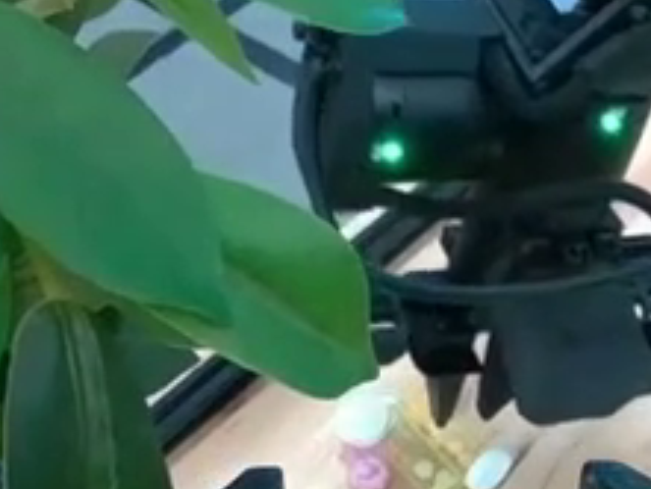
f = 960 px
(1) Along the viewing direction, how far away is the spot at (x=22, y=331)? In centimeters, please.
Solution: 9.3 cm.
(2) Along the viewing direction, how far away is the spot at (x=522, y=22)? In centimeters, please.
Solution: 33.1 cm.
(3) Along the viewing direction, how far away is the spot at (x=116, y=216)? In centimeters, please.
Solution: 10.2 cm.
